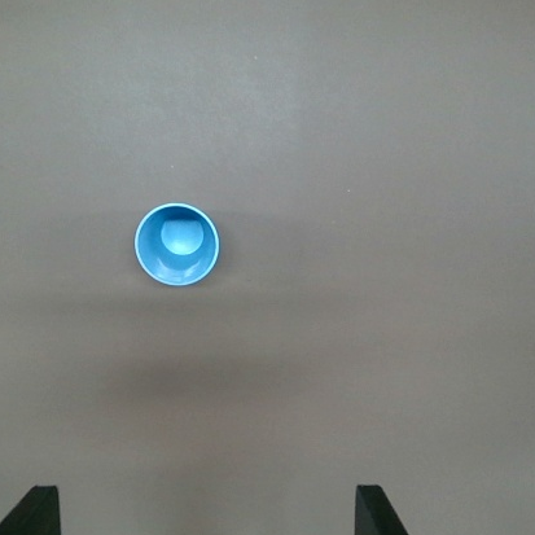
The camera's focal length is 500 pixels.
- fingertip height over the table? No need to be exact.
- I'd estimate 44 cm.
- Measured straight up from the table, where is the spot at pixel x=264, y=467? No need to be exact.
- It's 0 cm up.
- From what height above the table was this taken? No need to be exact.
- The camera is at 58 cm.
